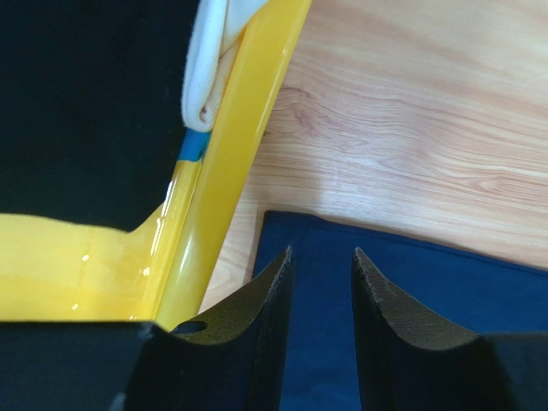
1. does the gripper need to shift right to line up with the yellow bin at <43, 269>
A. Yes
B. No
B
